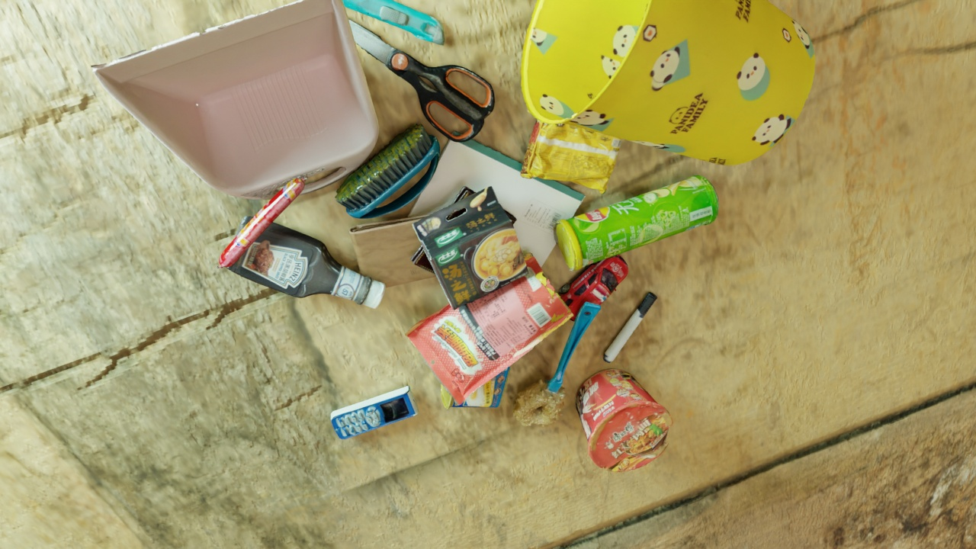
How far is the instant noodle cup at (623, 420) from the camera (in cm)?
110.3
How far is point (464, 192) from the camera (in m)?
0.91
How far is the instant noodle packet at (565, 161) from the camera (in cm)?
90.0
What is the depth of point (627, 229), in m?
0.92
